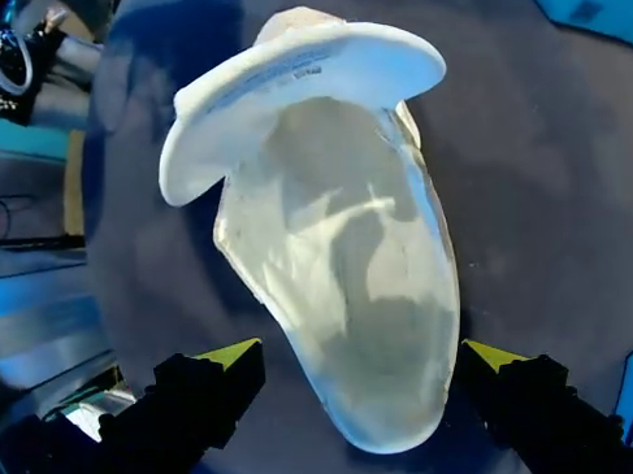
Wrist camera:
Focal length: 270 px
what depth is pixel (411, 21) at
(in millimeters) ~186 mm
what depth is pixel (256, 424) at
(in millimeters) ~231 mm
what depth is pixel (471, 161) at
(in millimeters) ~180 mm
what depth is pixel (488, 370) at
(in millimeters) ~74 mm
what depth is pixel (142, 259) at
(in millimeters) ~254 mm
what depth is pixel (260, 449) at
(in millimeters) ~233 mm
